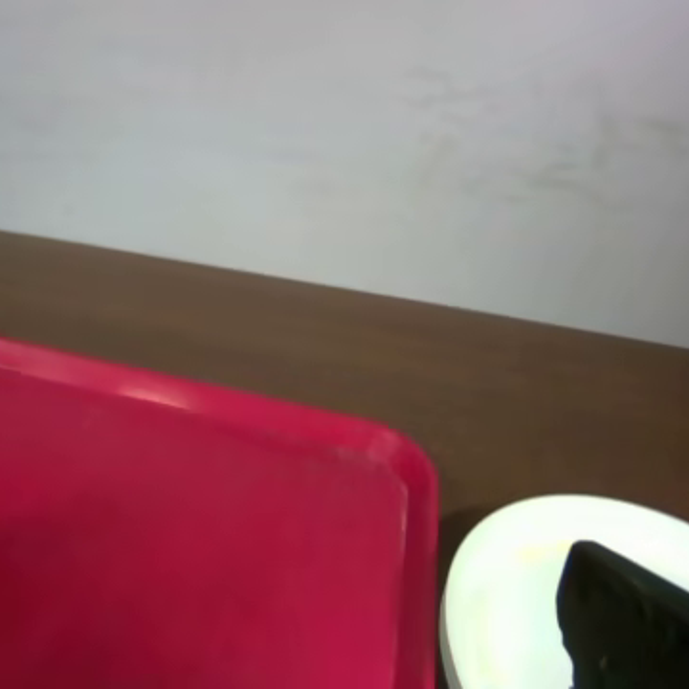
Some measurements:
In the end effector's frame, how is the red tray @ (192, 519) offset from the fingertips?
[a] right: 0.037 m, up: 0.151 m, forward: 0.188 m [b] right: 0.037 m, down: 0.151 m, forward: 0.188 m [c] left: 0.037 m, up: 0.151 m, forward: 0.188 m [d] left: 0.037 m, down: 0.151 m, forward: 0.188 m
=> [d]
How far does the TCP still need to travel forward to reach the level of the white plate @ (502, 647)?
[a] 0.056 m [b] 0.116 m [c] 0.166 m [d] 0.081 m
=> [b]
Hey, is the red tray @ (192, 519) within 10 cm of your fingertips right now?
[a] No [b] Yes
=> [a]
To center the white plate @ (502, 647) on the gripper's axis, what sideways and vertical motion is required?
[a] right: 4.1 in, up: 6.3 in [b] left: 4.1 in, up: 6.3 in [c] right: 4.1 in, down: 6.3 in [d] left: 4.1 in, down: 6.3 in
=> [c]
